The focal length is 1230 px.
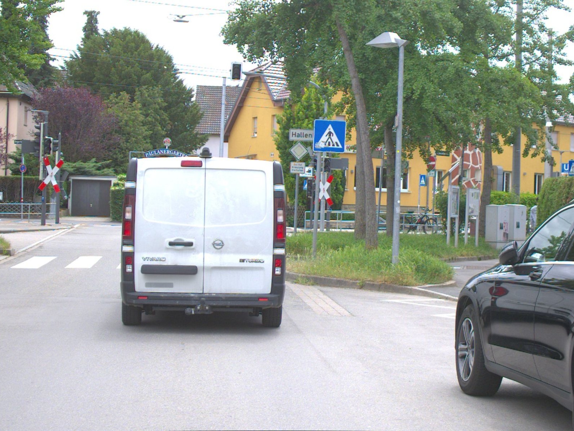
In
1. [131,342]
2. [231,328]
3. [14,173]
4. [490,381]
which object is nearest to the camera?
[490,381]

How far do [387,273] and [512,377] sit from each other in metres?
11.9

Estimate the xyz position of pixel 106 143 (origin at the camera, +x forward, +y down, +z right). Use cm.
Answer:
(7852, -458, -1160)

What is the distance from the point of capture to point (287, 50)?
23.8 m

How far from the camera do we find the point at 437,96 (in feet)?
96.8

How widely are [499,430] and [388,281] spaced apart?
12.1 meters

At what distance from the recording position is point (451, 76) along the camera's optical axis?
29967 millimetres

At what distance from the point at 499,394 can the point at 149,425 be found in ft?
9.42

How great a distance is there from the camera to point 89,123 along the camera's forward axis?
77.0 m

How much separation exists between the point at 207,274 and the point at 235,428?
16.8 ft

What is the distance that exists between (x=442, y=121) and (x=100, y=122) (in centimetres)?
4569

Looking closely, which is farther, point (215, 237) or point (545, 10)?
point (545, 10)

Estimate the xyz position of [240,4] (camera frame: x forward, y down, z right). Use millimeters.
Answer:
(23365, -3982, -885)

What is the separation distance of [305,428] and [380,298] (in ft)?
36.1

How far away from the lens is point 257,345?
1273 cm

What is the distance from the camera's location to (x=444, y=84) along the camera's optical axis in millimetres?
30200

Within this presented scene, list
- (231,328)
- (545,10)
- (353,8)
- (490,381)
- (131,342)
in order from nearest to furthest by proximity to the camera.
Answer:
(490,381), (131,342), (231,328), (353,8), (545,10)

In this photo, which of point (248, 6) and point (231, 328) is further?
point (248, 6)

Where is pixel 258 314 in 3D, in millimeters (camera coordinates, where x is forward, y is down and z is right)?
(13124, 1051, -301)

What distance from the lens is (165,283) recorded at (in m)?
13.2

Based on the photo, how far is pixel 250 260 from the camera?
1319 centimetres

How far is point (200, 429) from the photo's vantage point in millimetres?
8041
